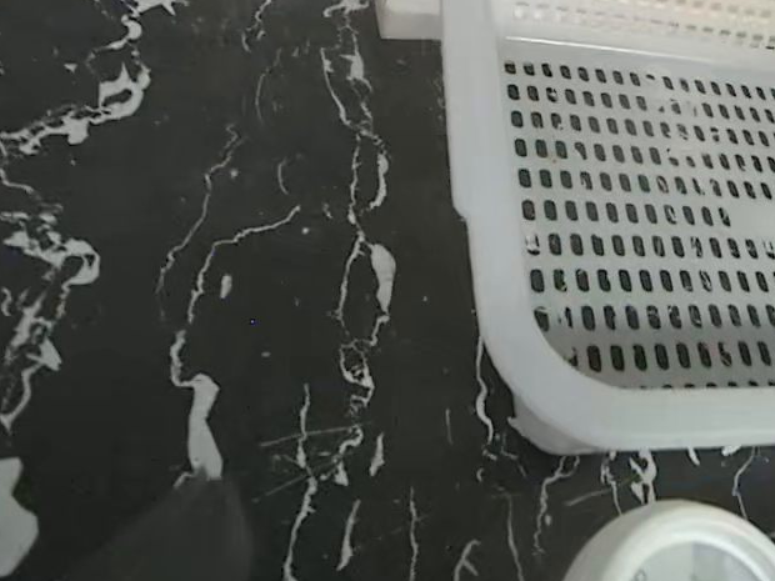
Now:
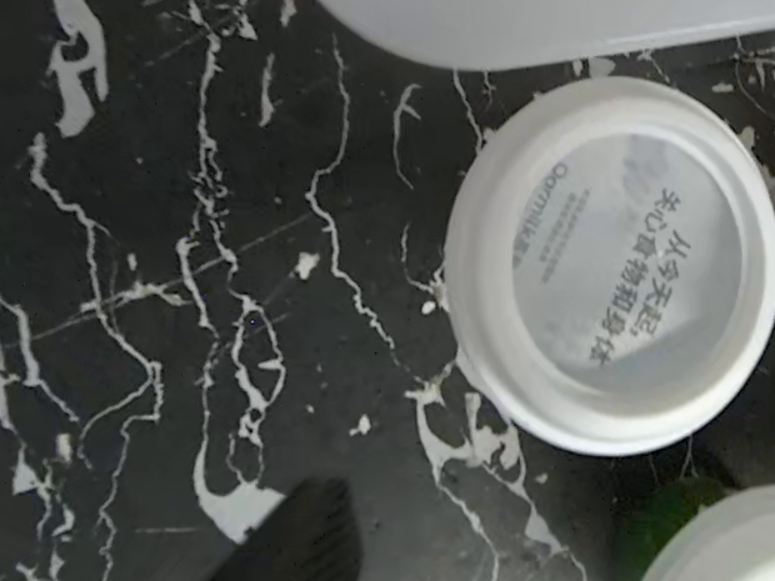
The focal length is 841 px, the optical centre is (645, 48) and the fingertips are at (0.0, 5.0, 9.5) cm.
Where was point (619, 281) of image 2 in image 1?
out of view
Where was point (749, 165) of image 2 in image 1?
out of view
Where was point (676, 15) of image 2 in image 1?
[740, 426]
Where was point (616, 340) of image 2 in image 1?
out of view
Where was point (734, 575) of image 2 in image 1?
out of view
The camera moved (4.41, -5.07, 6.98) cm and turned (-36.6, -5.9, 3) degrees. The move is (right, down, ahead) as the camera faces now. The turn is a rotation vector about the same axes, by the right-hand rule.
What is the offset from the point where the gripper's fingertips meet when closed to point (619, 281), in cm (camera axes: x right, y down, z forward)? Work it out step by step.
Match in image 1: out of view, so can't triangulate
Depth by eye: about 17.8 cm
Right of the camera: about -0.6 cm
Down from the camera: about 4.6 cm
From the fingertips = (right, down, depth) - fingertips = (-0.6, 4.6, 17.8) - (0.0, 5.0, 9.5) = (-0.6, -0.4, 8.3) cm
If I closed now, would that point be between the fingertips? no
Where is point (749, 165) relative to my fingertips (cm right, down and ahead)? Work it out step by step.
Match in image 1: out of view, so can't triangulate
Depth by eye: about 17.9 cm
Right of the camera: about 2.2 cm
Down from the camera: about 2.3 cm
From the fingertips = (right, down, depth) - fingertips = (2.2, 2.3, 17.9) - (0.0, 5.0, 9.5) = (2.2, -2.7, 8.4) cm
If I closed now, would that point be between the fingertips? no
